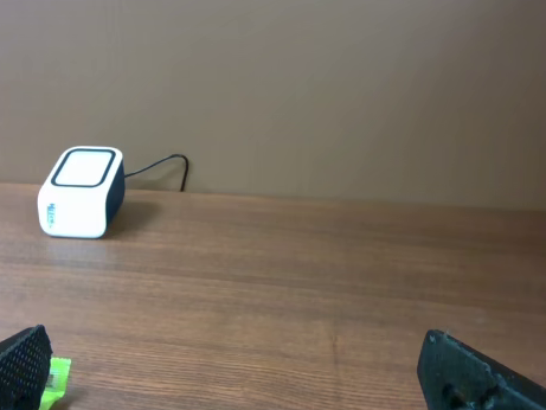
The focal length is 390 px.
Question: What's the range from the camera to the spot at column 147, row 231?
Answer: It's roughly 50.2 centimeters from the lens.

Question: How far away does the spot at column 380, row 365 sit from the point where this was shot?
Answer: Estimated at 33.2 centimeters.

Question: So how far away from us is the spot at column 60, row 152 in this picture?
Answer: 60.2 centimeters.

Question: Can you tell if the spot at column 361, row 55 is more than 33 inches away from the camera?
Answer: No

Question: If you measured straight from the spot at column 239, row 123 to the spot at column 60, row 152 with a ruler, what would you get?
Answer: 30.1 centimeters or so.

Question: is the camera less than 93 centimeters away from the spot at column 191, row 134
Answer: Yes

